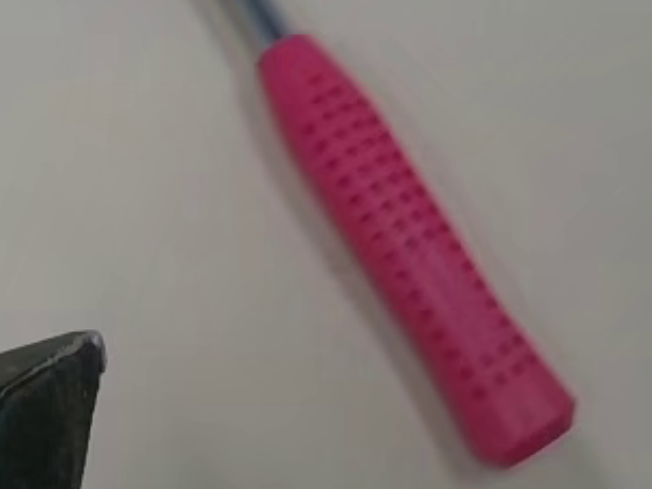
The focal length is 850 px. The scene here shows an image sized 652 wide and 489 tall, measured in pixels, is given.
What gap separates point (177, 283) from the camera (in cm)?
17.9

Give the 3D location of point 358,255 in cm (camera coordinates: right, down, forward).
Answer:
(0.7, 0.2, 18.0)

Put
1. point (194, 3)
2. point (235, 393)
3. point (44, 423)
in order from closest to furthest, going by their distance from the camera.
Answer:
point (44, 423), point (235, 393), point (194, 3)

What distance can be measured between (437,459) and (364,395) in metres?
0.02

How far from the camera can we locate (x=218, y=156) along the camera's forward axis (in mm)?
190

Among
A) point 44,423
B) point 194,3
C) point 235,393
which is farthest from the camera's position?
point 194,3

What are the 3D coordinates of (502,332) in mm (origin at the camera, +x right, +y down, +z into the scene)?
(36, 18, 170)

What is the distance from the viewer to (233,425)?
6.72 inches

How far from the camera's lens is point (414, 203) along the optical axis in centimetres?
17.8

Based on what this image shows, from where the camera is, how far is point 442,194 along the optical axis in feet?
0.65

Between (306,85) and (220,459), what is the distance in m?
0.08

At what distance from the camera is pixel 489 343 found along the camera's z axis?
0.17 m

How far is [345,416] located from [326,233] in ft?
0.13

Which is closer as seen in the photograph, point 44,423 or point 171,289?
point 44,423

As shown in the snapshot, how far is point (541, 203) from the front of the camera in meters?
0.20

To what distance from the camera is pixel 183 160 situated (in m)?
0.19

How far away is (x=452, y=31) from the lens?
21.3 cm

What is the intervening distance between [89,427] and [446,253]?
0.10 m

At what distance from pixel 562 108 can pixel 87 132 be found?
114 millimetres

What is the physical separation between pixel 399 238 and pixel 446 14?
69 mm

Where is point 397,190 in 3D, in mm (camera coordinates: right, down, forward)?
(15, -11, 179)

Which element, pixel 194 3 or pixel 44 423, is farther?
pixel 194 3

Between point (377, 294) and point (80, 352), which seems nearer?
point (80, 352)
